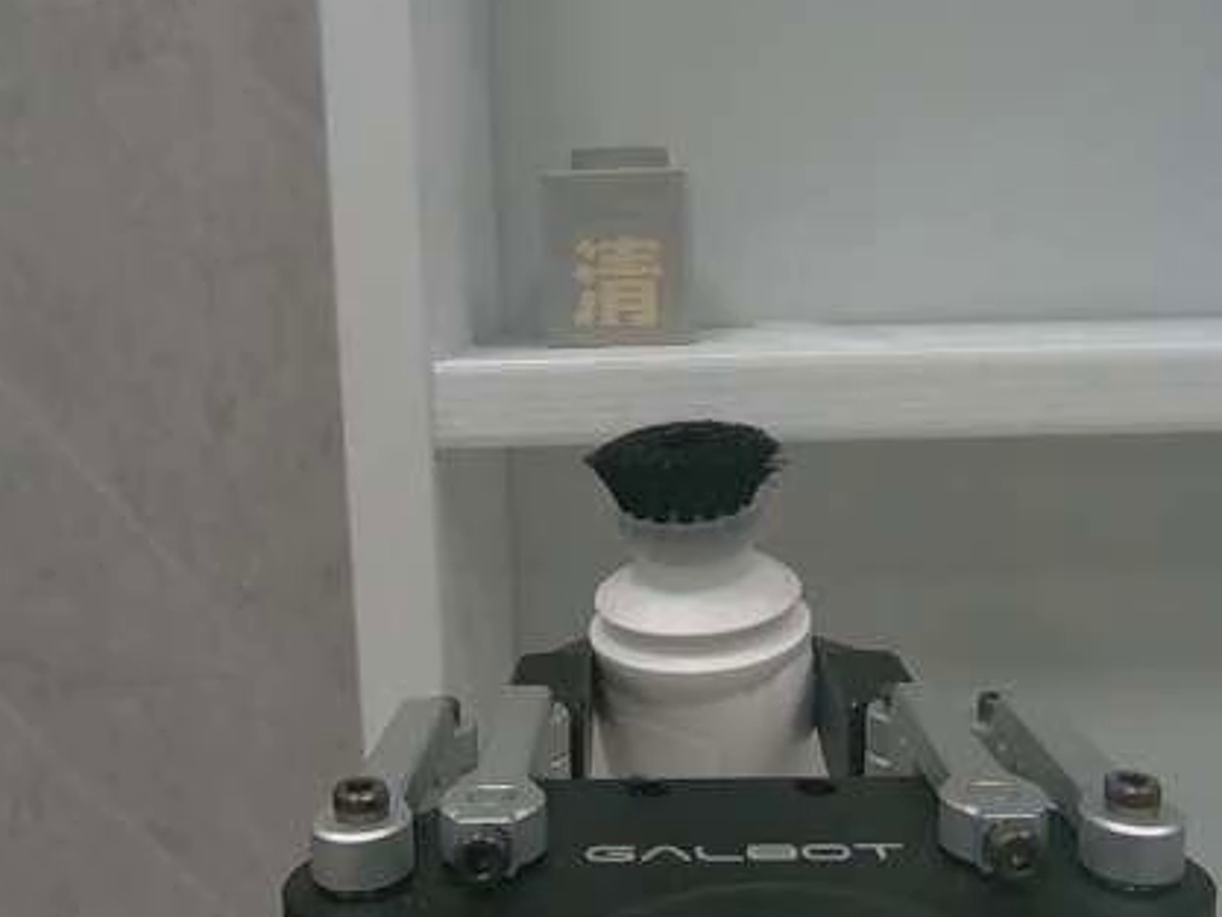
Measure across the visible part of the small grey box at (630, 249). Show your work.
Real size ≈ 3.3 cm
Opposite edges: (543, 249), (687, 249)
Apparent size = 687 − 543 = 144 px
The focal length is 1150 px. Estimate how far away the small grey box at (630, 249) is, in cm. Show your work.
Distance from the camera = focal length × real size / apparent size = 1150 × 3.3 / 144 = 26.4 cm
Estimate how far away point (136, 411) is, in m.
0.34
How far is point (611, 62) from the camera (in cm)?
31.2
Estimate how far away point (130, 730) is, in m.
0.34
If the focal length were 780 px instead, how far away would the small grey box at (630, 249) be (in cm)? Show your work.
Distance from the camera = focal length × real size / apparent size = 780 × 3.3 / 144 = 17.9 cm
